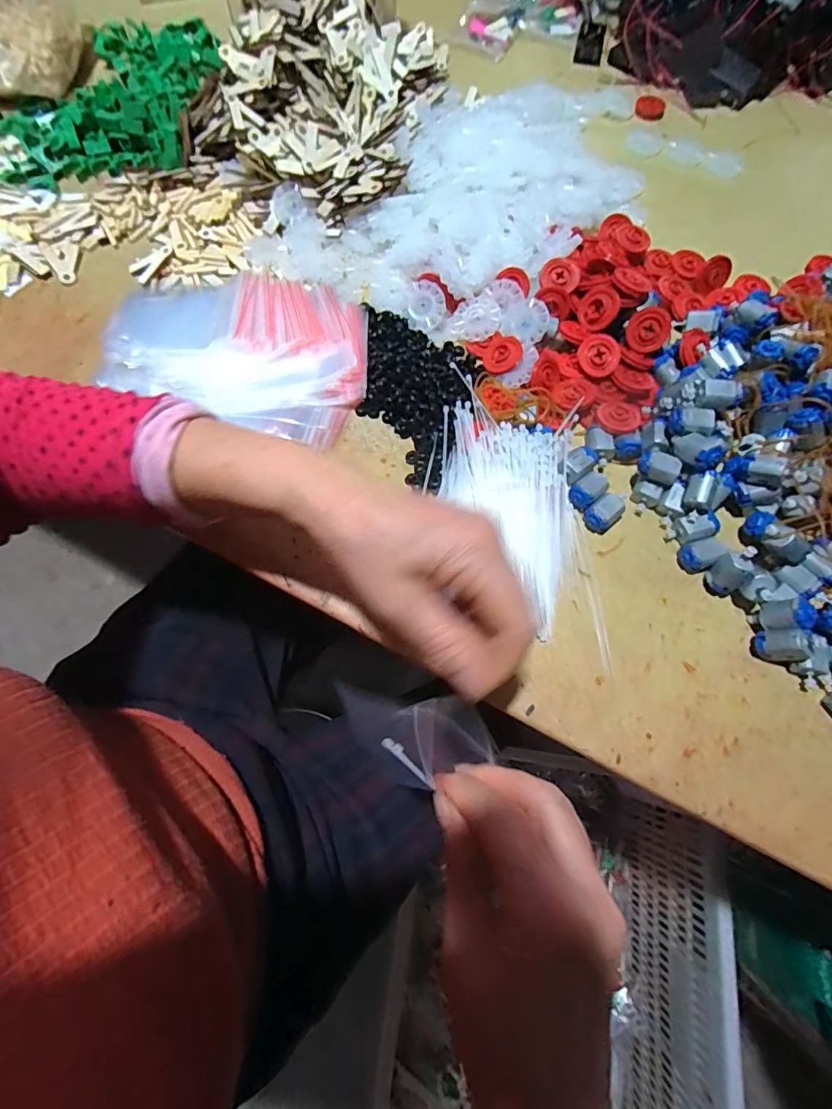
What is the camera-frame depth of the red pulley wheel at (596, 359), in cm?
37.7
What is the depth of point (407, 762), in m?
0.235
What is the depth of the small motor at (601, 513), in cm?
34.2
